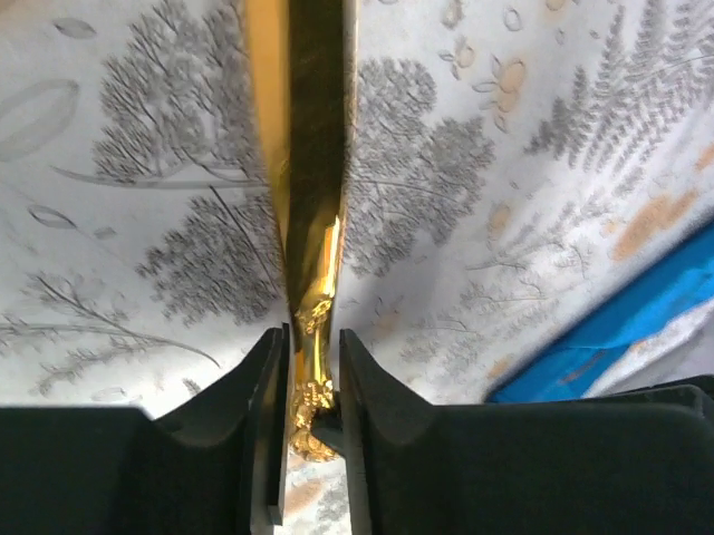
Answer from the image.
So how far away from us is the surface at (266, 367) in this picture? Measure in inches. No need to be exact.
Approx. 4 inches
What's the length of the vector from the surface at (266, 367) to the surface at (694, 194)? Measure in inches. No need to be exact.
Approx. 13 inches
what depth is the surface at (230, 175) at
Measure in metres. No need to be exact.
Approx. 0.11 metres
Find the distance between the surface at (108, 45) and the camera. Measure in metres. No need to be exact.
Approx. 0.08 metres
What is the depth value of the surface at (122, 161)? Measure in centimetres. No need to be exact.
Approx. 10 centimetres
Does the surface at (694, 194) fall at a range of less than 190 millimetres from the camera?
No
